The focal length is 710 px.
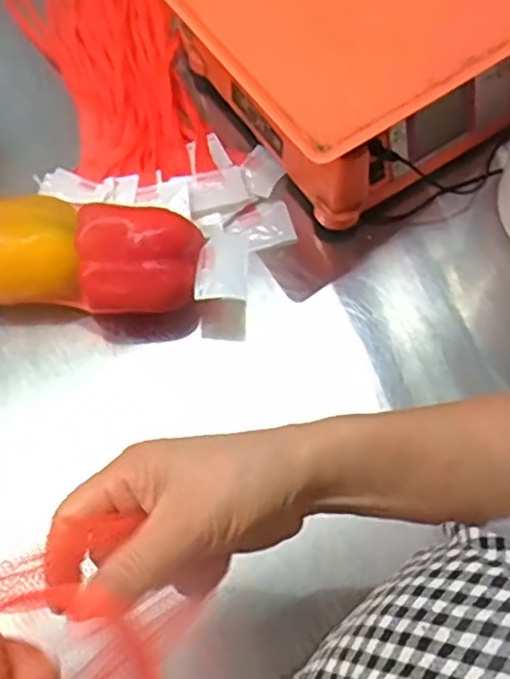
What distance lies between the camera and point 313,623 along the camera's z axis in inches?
19.87

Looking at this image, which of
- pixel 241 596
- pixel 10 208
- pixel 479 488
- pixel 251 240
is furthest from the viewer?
pixel 251 240

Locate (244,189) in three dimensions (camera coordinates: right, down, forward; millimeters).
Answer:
(-9, -132, 628)

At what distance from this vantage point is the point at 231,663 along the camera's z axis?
0.494m

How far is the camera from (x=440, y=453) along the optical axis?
1.134 ft

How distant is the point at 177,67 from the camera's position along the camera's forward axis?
0.711m

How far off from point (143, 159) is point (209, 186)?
0.213 feet

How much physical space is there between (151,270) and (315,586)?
260 mm

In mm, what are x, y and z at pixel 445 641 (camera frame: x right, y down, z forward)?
(59, 93, 214)

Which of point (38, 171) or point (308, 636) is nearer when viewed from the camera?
point (308, 636)

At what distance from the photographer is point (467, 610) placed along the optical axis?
0.218 meters

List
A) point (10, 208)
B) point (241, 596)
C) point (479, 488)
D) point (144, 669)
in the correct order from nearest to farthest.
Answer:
point (144, 669)
point (479, 488)
point (241, 596)
point (10, 208)

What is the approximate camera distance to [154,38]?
0.714m

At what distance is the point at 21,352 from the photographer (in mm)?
583

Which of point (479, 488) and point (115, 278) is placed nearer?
point (479, 488)

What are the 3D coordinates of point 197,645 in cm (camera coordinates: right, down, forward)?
(-3.9, 21.2, 49.3)

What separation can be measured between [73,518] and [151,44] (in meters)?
0.523

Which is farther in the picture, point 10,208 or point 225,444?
point 10,208

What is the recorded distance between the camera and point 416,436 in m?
0.347

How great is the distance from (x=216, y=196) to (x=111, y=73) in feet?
0.576

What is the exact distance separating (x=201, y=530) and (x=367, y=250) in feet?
1.254

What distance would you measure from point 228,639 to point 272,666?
0.038 m

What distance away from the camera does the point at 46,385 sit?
56.8 cm
